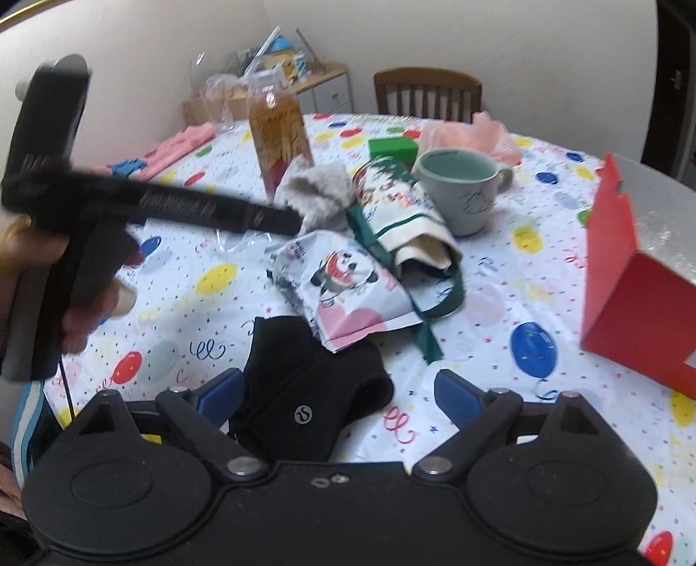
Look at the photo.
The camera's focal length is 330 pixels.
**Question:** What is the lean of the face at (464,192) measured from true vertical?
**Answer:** 1°

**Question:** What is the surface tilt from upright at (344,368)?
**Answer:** 83°

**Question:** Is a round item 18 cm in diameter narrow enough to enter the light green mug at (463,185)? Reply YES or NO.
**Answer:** NO

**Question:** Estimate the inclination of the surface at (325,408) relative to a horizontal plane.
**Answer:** 29°

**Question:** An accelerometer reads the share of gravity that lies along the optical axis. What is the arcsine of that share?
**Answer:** 45°

